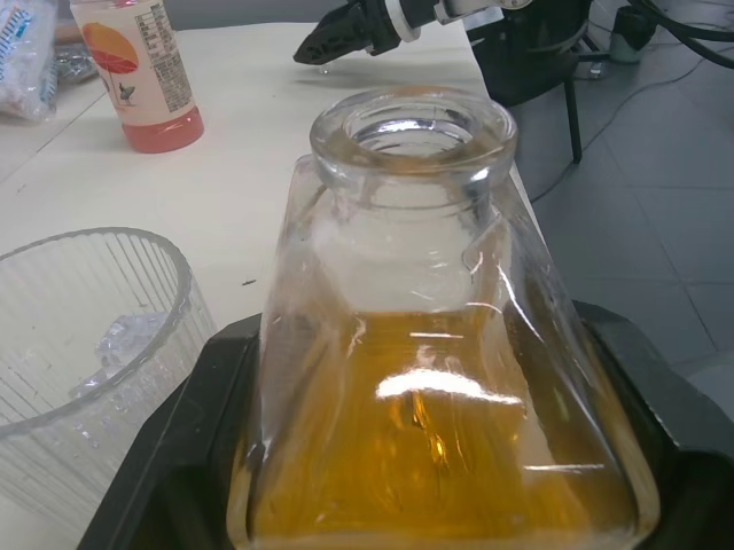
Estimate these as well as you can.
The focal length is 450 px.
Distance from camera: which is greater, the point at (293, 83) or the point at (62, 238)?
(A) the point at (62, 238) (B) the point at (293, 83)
B
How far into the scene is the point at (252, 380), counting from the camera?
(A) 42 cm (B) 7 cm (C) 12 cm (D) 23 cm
B
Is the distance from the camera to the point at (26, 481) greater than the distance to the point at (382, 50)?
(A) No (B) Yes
A
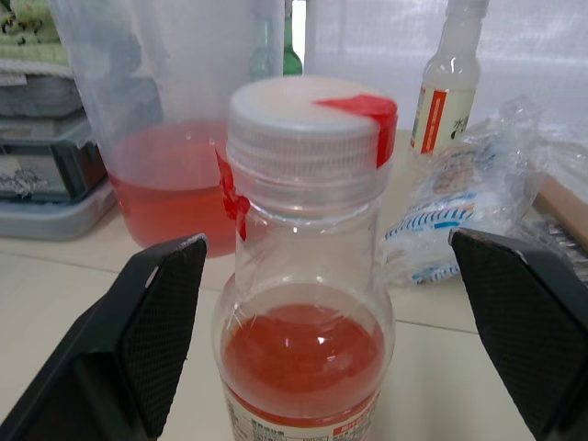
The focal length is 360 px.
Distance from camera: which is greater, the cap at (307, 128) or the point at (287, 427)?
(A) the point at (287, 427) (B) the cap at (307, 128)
A
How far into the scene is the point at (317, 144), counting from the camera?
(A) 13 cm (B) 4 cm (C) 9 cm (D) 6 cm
D
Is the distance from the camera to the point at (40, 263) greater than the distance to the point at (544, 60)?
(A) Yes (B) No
B
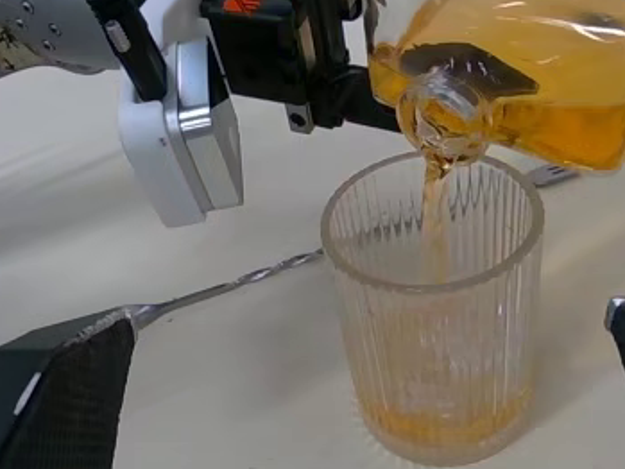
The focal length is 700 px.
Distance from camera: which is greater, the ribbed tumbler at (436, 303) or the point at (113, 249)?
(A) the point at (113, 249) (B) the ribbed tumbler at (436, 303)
A
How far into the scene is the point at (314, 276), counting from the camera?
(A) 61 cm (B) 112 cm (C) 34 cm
C
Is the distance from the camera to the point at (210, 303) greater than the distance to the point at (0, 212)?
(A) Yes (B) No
B
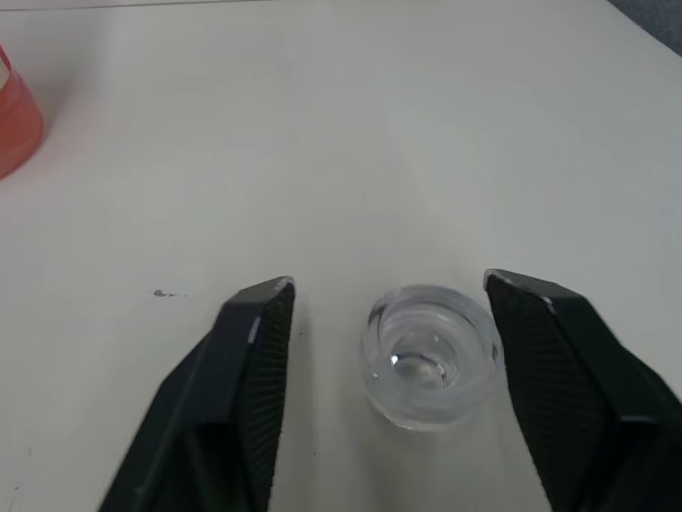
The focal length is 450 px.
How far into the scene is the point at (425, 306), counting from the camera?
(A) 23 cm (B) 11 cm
B
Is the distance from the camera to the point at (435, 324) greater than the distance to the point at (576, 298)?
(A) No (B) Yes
B
